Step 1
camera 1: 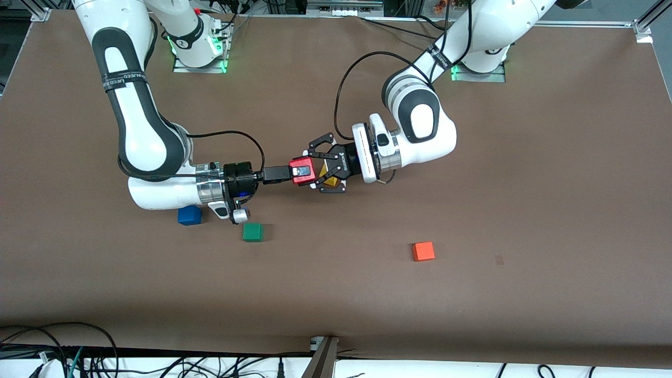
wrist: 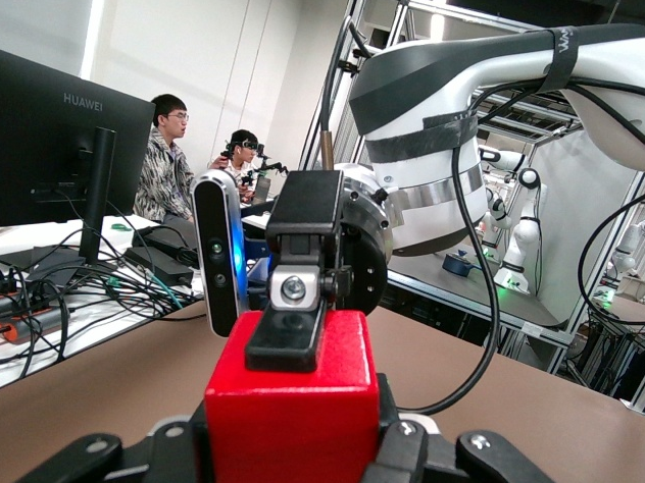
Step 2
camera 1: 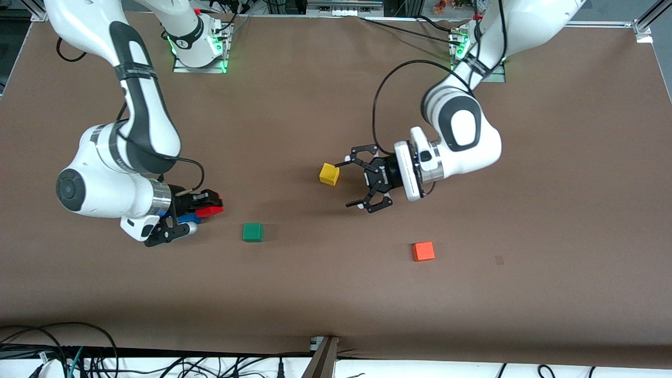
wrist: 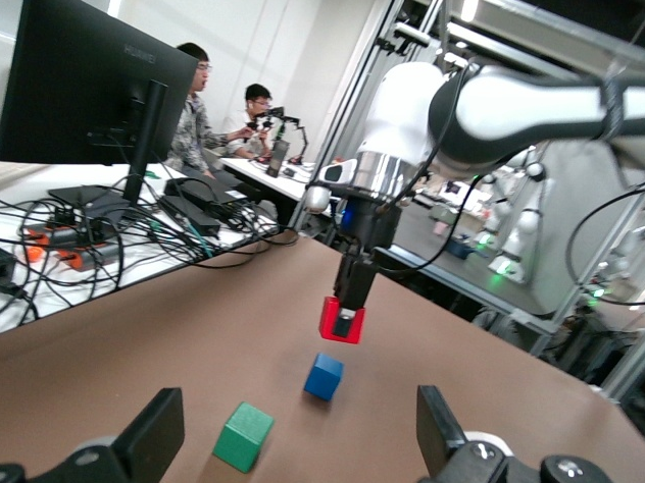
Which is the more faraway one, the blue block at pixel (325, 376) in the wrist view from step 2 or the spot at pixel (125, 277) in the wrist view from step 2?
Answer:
Checking the blue block at pixel (325, 376) in the wrist view from step 2 against the spot at pixel (125, 277) in the wrist view from step 2, the farther from the camera turns out to be the spot at pixel (125, 277) in the wrist view from step 2.
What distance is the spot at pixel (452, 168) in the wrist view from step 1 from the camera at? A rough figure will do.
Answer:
In camera coordinates, the spot at pixel (452, 168) in the wrist view from step 1 has a depth of 32 centimetres.
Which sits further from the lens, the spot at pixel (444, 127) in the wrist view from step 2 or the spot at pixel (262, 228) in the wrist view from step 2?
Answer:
Between the spot at pixel (262, 228) in the wrist view from step 2 and the spot at pixel (444, 127) in the wrist view from step 2, the greater distance from the camera belongs to the spot at pixel (262, 228) in the wrist view from step 2.
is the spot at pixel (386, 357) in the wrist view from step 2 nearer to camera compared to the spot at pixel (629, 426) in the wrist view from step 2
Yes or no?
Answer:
yes
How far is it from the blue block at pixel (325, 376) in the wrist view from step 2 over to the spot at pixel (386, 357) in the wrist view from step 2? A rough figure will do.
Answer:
A string stretched from the blue block at pixel (325, 376) in the wrist view from step 2 to the spot at pixel (386, 357) in the wrist view from step 2 would measure 28 centimetres.
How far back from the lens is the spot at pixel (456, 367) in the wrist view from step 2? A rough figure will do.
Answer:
The depth of the spot at pixel (456, 367) in the wrist view from step 2 is 96 centimetres.
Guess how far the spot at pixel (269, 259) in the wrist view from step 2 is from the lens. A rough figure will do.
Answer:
The depth of the spot at pixel (269, 259) in the wrist view from step 2 is 110 centimetres.
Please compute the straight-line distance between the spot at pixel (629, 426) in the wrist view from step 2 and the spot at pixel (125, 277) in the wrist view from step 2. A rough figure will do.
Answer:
distance from the spot at pixel (629, 426) in the wrist view from step 2 to the spot at pixel (125, 277) in the wrist view from step 2 is roughly 133 centimetres
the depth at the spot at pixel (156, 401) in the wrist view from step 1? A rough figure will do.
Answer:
The picture puts the spot at pixel (156, 401) in the wrist view from step 1 at a depth of 57 centimetres.
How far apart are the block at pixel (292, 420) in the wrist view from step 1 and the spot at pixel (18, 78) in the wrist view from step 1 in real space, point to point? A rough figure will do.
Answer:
The distance separating the block at pixel (292, 420) in the wrist view from step 1 and the spot at pixel (18, 78) in the wrist view from step 1 is roughly 87 centimetres.
